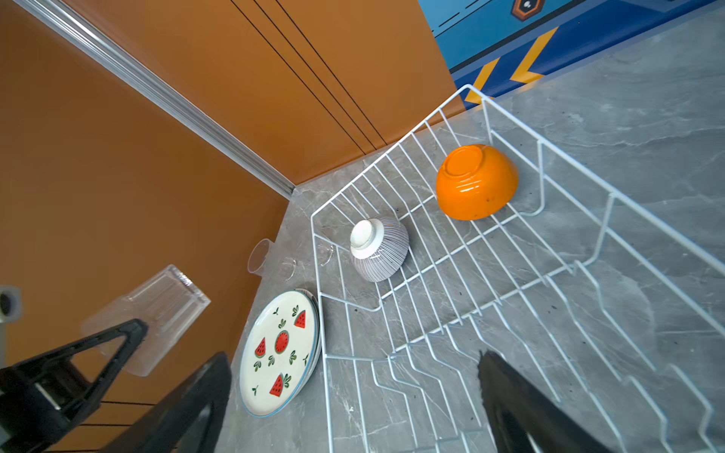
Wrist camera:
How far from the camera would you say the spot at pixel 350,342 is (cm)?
43.5 cm.
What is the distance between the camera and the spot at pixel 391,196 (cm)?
54.1 cm.
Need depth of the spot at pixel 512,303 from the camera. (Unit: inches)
12.2 in.
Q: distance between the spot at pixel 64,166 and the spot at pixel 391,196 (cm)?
66.9 cm.
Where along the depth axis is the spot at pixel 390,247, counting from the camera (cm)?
40.0 cm.
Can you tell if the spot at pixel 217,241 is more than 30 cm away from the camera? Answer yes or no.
Yes.
